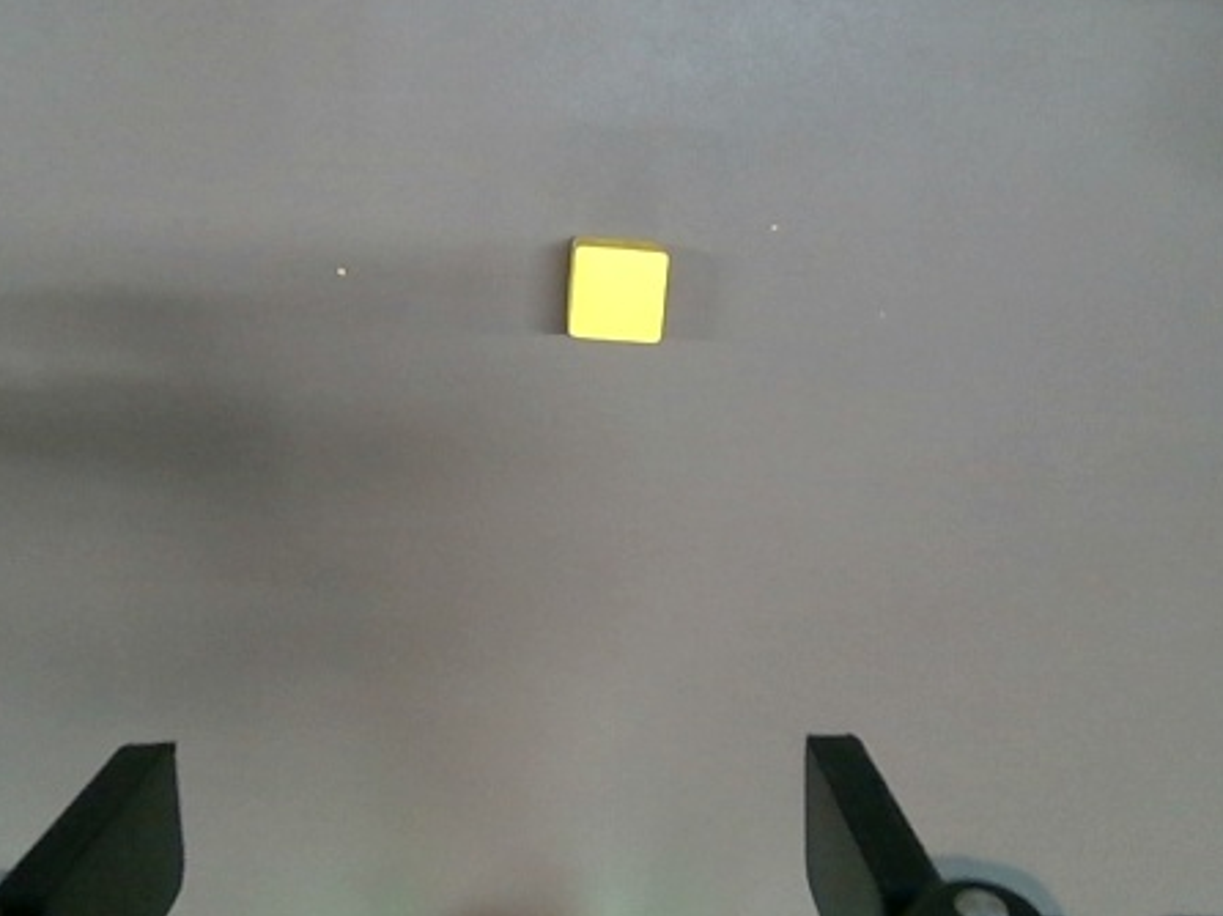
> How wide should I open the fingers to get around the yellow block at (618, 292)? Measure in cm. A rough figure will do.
Approximately 5 cm.
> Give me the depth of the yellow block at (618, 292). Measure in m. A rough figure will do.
Its depth is about 0.57 m.
